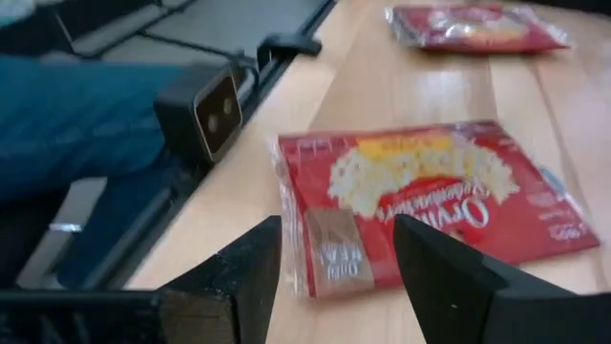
teleop check: sideways distance from claw to the red popcorn bag seen at (425, 202)?
=> right 5.4cm
Along the direction of approach, how far does the red popcorn bag seen at (425, 202) lie ahead of the tips?
=> 5.5cm
